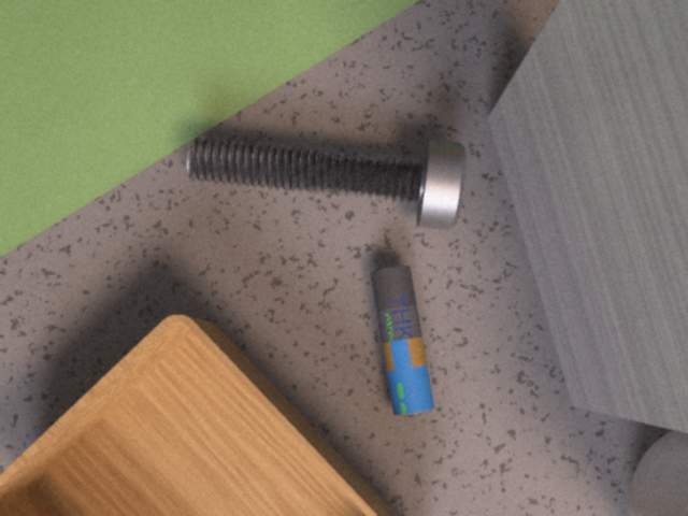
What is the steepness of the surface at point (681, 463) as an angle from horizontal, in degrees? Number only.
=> 84
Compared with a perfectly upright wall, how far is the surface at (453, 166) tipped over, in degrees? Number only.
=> 77
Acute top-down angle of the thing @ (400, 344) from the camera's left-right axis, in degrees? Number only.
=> 81
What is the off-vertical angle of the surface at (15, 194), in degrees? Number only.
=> 90
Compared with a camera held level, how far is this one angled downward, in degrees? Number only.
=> 83
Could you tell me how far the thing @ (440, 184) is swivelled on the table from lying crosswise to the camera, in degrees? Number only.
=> 6
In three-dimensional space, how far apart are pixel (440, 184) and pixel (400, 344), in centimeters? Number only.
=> 6
